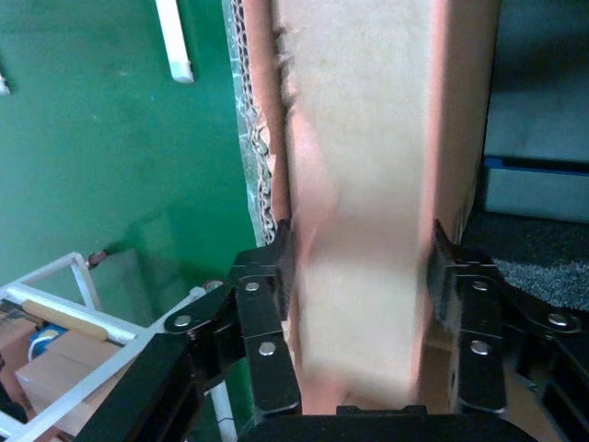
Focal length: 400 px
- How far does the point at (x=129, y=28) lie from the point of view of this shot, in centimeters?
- 133.7 centimeters
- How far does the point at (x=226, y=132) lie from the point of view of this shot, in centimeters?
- 133.3 centimeters
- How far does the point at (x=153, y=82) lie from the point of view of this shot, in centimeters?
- 139.3 centimeters
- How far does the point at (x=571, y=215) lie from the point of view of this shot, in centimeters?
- 30.5 centimeters
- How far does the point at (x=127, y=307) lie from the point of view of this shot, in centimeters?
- 226.3 centimeters
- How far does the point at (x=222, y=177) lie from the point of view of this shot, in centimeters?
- 144.1 centimeters
